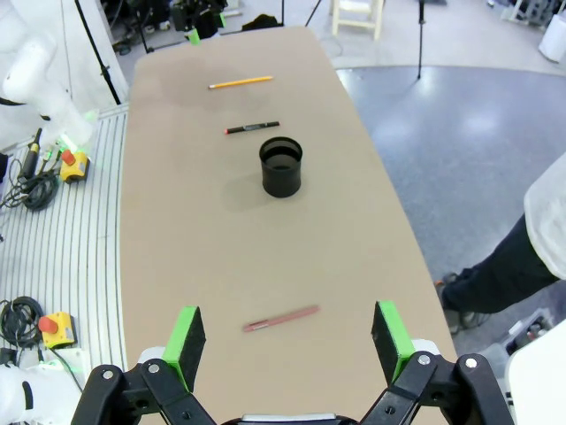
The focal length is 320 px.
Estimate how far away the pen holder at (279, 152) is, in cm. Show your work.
Actual size ≈ 12.4 cm
Opposite edges: (280, 136), (280, 197)
Size in the image = 197 - 136 = 61 px
Distance from the camera = focal length * actual size / size in the image = 320 * 12.4 / 61 = 65.0 cm
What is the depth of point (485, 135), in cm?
201.7
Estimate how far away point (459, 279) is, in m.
1.283
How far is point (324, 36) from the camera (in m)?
2.493
